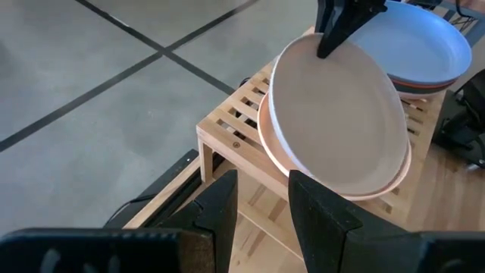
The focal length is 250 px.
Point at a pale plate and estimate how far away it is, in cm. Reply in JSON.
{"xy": [337, 112], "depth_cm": 28.8}
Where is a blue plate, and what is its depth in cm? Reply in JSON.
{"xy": [417, 45], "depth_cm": 39.6}
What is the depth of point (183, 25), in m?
2.267
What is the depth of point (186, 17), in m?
2.344
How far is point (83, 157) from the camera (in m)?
1.365
